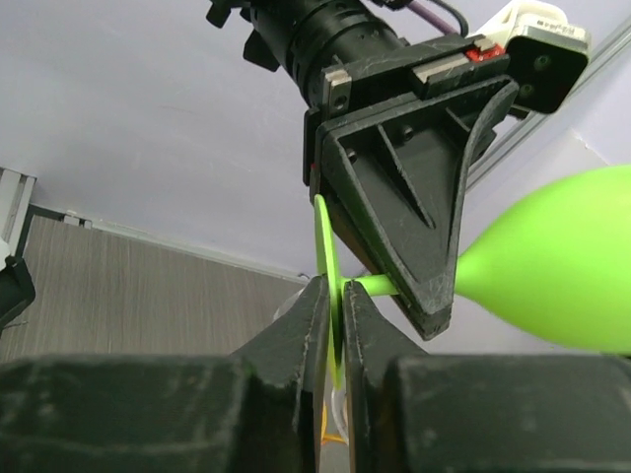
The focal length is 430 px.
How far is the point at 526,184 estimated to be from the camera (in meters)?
0.84

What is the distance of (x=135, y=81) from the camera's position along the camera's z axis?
2.042 ft

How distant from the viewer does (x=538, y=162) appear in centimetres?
83.0

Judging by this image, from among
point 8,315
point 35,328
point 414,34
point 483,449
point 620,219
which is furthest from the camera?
point 414,34

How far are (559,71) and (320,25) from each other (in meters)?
0.13

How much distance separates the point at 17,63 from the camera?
1.883 feet

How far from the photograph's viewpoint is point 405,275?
0.517 feet

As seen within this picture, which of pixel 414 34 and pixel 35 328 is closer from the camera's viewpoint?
pixel 35 328

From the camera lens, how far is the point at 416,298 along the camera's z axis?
0.506 feet

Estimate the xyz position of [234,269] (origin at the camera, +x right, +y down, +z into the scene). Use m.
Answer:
(-0.157, 0.064, 0.844)

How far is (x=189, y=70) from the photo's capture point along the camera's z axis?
62.8 centimetres

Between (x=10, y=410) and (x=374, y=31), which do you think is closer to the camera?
(x=10, y=410)

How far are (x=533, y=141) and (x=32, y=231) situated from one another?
2.963 feet

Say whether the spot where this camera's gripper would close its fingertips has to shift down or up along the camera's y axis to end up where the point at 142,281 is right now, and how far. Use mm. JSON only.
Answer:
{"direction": "down", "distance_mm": 54}

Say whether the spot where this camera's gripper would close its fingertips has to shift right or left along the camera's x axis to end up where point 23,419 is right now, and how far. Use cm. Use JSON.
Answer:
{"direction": "left", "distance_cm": 2.8}

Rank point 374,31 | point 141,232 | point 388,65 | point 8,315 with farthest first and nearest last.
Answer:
point 141,232 > point 8,315 > point 374,31 > point 388,65

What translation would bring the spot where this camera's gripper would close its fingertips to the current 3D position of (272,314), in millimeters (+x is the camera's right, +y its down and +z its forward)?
(-88, 133, 677)

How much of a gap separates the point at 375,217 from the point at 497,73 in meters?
0.10

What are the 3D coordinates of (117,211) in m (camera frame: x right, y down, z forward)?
(-0.352, -0.045, 0.784)

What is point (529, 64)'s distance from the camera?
0.22 metres

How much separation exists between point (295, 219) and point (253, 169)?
0.526 feet

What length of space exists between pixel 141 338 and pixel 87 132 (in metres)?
0.32

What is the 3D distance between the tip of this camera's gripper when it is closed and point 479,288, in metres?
0.06

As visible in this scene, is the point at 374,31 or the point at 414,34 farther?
the point at 414,34

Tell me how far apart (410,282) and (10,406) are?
0.14m

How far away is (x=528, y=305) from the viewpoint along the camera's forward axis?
0.503 ft

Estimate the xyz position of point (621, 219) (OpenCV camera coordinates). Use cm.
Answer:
(10.9, -0.6, 14.3)
